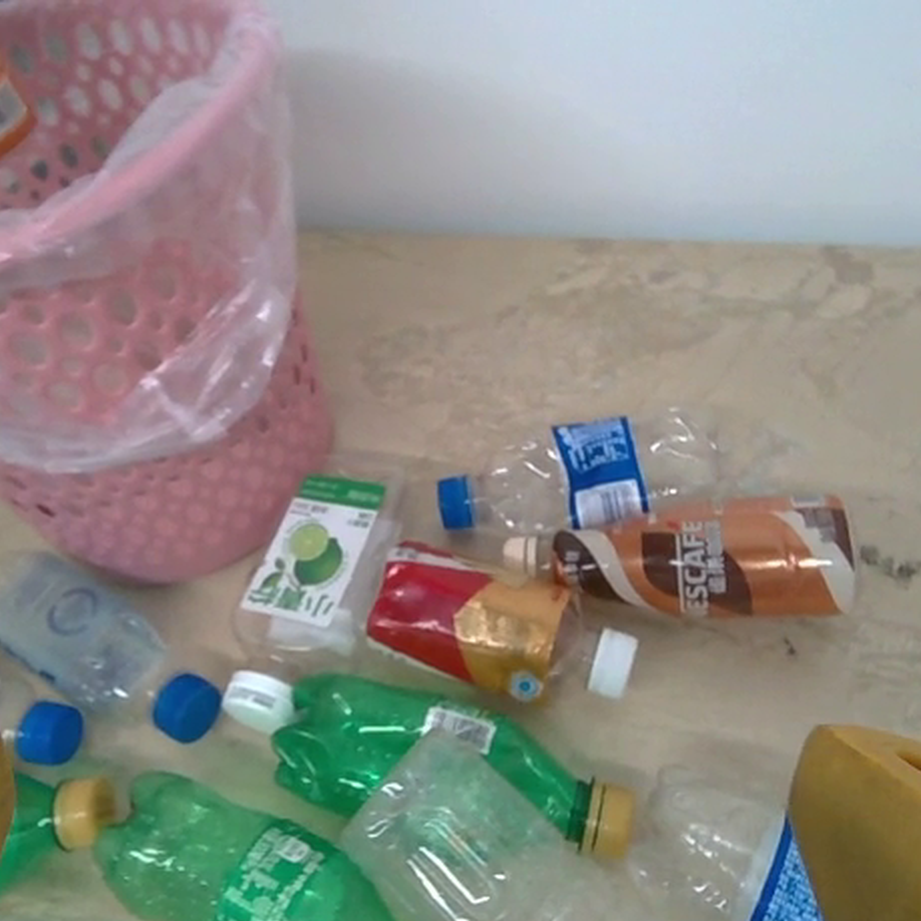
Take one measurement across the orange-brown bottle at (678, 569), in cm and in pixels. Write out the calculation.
Actual size ≈ 5.2 cm
Opposite edges: (677, 506), (680, 614)
Size in pixels = √((680 − 677)² + (614 − 506)²) = 108 px
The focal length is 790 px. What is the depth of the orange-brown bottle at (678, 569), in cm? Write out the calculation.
Depth = focal length × actual size / size in pixels = 790 × 5.2 / 108 = 38.0 cm
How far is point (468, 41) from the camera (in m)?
0.55
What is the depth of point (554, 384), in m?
0.53
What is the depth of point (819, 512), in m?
0.36
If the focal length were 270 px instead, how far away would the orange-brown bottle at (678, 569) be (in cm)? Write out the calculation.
Depth = focal length × actual size / size in pixels = 270 × 5.2 / 108 = 13.0 cm
